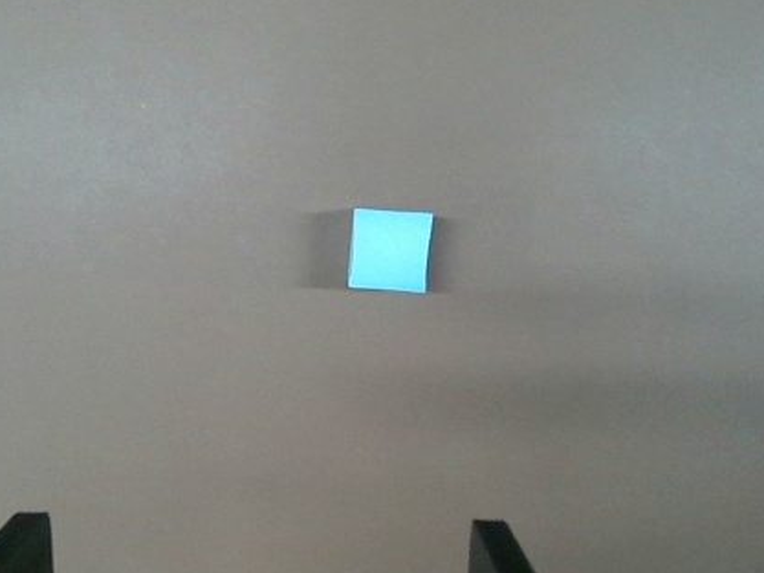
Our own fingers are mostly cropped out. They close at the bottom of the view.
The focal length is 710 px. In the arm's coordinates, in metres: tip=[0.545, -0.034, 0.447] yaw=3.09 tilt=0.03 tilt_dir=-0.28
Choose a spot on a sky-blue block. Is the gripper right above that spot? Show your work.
Sky-blue block: pixel (392, 238)
Going straight down, the gripper lands at: (310, 321)
Offset right in the picture ≈ 0.066 m
Offset up in the picture ≈ 0.071 m
Picture right, in the arm's axes = (cos(yaw), sin(yaw)) = (cos(3.09), sin(3.09)) = (-0.999, 0.052)
Picture up, in the arm's axes = (-sin(yaw), cos(yaw)) = (-0.052, -0.999)
Move = offset right · picture right + offset up · picture up = 0.066 · (-0.999, 0.052) + 0.071 · (-0.052, -0.999) = (-0.070, -0.067) m
New position = tip + move = (0.545, -0.034) + (-0.070, -0.067) = (0.475, -0.101) m
Length of the move = √((-0.070)² + (-0.067)²) = 0.097 m
Lined up (within 0.02 m)? 0.097 ≥ 0.02, so no
